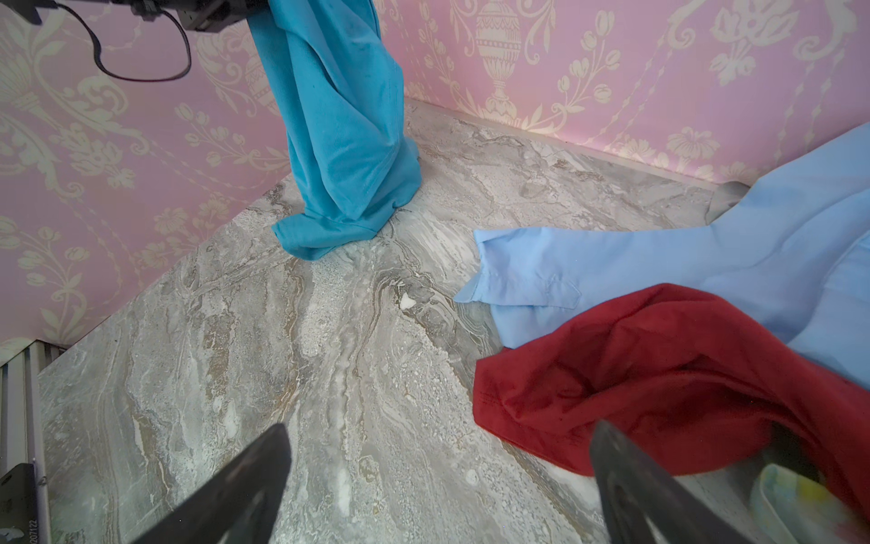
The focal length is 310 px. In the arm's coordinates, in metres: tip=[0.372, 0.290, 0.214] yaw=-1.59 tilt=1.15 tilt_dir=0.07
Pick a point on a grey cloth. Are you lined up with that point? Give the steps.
Grey cloth: at (729, 191)
Going straight down, the gripper lands at: (484, 492)
Offset right in the image ≈ 0.303 m
Offset up in the image ≈ 0.253 m
Image right, in the arm's axes = (cos(yaw), sin(yaw)) = (cos(-1.59), sin(-1.59)) = (-0.019, -1.000)
Image up, in the arm's axes = (-sin(yaw), cos(yaw)) = (1.000, -0.019)
Move = offset right × image right + offset up × image up = 0.303 × (-0.019, -1.000) + 0.253 × (1.000, -0.019) = (0.247, -0.308) m
Target = tip + move = (0.372, 0.290) + (0.247, -0.308) = (0.619, -0.018) m
Length of the move = √(0.247² + (-0.308)²) = 0.395 m
Lined up (within 0.02 m)? 0.395 ≥ 0.02, so no
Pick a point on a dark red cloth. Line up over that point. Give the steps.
Dark red cloth: at (666, 363)
Going straight down, the gripper lands at: (484, 492)
Offset right in the image ≈ 0.142 m
Offset up in the image ≈ 0.065 m
Image right, in the arm's axes = (cos(yaw), sin(yaw)) = (cos(-1.59), sin(-1.59)) = (-0.019, -1.000)
Image up, in the arm's axes = (-sin(yaw), cos(yaw)) = (1.000, -0.019)
Move = offset right × image right + offset up × image up = 0.142 × (-0.019, -1.000) + 0.065 × (1.000, -0.019) = (0.062, -0.143) m
Target = tip + move = (0.372, 0.290) + (0.062, -0.143) = (0.434, 0.147) m
Length of the move = √(0.062² + (-0.143)²) = 0.156 m
Already lined up (within 0.02 m)? 0.156 ≥ 0.02, so no
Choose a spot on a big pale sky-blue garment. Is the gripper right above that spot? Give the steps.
Big pale sky-blue garment: at (762, 257)
Going straight down, the gripper lands at: (484, 492)
Offset right in the image ≈ 0.257 m
Offset up in the image ≈ 0.146 m
Image right, in the arm's axes = (cos(yaw), sin(yaw)) = (cos(-1.59), sin(-1.59)) = (-0.019, -1.000)
Image up, in the arm's axes = (-sin(yaw), cos(yaw)) = (1.000, -0.019)
Move = offset right × image right + offset up × image up = 0.257 × (-0.019, -1.000) + 0.146 × (1.000, -0.019) = (0.141, -0.260) m
Target = tip + move = (0.372, 0.290) + (0.141, -0.260) = (0.513, 0.030) m
Length of the move = √(0.141² + (-0.260)²) = 0.296 m
Lined up (within 0.02 m)? 0.296 ≥ 0.02, so no
